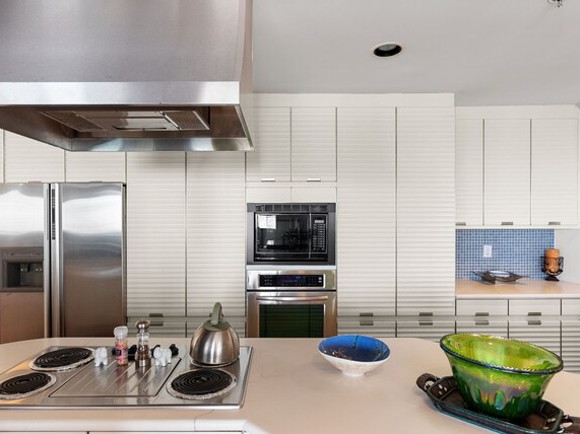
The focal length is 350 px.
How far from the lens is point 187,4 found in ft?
3.51

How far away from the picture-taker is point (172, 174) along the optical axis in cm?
266

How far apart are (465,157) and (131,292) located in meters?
2.91

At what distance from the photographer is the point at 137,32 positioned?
1040mm

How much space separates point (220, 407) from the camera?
106 centimetres

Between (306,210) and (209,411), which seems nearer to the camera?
(209,411)

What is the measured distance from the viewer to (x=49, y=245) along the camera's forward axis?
98.1 inches

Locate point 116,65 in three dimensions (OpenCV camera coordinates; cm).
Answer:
(-49, -43, 100)

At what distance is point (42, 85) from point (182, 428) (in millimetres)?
1035

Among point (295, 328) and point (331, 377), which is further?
point (295, 328)

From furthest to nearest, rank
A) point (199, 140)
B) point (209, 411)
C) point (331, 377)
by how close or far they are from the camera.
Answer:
point (199, 140)
point (331, 377)
point (209, 411)

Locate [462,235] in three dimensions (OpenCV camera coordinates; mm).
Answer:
(1613, 176, 3244)

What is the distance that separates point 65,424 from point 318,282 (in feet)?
5.92

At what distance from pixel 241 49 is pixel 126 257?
2082 millimetres

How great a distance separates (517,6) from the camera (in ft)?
5.16

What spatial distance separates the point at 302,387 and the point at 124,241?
1950 millimetres

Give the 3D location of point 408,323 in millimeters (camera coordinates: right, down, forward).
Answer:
(906, 816, 2656)

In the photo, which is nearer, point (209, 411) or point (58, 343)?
point (209, 411)

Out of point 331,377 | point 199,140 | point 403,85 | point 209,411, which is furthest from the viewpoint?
point 403,85

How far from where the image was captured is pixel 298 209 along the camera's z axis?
104 inches

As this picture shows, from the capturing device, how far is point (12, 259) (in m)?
2.53

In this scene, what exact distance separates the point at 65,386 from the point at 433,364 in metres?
1.32

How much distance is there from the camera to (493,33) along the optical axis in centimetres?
181
